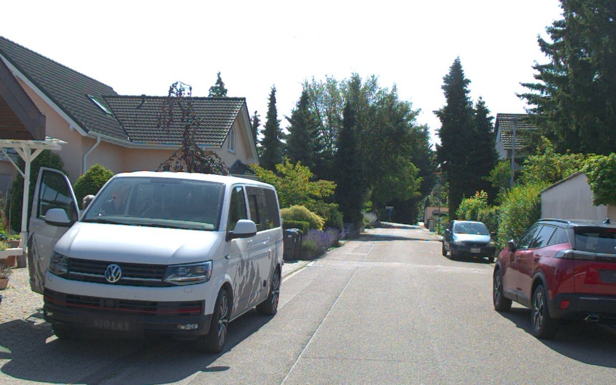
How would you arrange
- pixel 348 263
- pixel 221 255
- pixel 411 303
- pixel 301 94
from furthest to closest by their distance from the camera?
pixel 301 94 → pixel 348 263 → pixel 411 303 → pixel 221 255

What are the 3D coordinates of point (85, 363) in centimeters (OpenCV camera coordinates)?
(-209, 153, 655)

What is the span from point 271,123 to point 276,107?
125 centimetres

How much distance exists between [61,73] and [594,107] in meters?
27.4

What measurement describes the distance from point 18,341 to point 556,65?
41482 millimetres

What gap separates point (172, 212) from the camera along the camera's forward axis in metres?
9.21

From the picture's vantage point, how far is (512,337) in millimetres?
8786

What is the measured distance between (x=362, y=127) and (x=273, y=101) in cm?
967

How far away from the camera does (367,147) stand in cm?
5177

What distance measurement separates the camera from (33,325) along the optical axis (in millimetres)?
8008

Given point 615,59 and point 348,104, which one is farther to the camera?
point 348,104

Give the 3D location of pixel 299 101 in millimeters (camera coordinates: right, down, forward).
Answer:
(-590, -5972, 48550)

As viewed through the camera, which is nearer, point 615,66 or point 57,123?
point 57,123

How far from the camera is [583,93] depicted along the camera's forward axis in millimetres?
38422

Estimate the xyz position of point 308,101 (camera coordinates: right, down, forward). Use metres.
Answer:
(0.03, -6.45, 52.87)

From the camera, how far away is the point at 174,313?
6910mm

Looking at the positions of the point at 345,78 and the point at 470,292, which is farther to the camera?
the point at 345,78

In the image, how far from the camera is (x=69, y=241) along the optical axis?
7.23m

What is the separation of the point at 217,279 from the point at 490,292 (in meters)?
8.50

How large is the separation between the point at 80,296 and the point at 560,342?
5.62m

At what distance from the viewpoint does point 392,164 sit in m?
54.6

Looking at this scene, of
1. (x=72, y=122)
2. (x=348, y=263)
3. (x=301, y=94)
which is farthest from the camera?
(x=301, y=94)

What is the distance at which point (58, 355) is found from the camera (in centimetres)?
666
